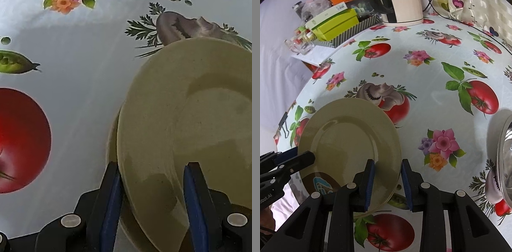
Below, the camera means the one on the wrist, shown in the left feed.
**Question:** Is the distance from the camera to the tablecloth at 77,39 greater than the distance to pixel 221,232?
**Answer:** Yep

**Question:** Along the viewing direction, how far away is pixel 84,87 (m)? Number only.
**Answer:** 0.172

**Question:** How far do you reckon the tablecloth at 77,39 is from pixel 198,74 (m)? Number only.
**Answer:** 0.093

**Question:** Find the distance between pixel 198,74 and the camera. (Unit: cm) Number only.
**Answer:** 15.0

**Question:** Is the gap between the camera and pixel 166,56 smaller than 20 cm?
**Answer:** Yep

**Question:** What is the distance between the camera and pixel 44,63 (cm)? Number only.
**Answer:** 17.2

